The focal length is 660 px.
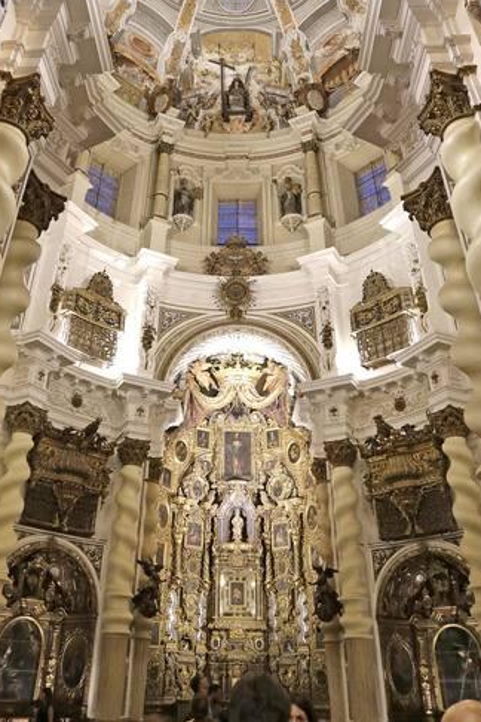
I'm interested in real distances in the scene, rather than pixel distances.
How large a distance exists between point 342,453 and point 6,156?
33.5 ft

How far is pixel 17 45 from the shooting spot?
7030 millimetres

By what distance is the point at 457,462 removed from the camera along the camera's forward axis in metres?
10.3

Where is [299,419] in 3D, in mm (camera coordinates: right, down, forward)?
(1320, 1236, 15627)

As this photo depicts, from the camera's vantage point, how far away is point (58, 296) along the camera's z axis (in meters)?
13.9

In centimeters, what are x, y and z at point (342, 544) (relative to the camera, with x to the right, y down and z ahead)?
(201, 354, 1415)

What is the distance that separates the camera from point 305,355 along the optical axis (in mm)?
15666

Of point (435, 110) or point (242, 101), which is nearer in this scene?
point (435, 110)

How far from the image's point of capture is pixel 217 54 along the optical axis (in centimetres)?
1751

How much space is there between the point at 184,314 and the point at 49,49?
8.99 m

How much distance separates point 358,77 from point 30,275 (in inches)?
355

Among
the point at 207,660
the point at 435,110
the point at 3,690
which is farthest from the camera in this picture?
the point at 207,660

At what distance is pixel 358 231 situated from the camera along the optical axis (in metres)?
16.0

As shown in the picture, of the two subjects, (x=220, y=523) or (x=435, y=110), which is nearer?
(x=435, y=110)

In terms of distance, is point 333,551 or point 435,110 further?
point 333,551

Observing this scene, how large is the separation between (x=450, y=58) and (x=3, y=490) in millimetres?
9003

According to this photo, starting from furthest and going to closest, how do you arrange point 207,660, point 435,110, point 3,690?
point 207,660
point 3,690
point 435,110

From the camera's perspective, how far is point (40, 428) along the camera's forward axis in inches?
494

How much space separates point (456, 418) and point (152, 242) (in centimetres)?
816

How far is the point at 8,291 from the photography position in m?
6.90

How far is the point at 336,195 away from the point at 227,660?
11167mm

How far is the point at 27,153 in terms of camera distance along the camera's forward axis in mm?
6475

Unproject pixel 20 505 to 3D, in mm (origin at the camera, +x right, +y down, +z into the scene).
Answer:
(-3286, 2080, 10209)
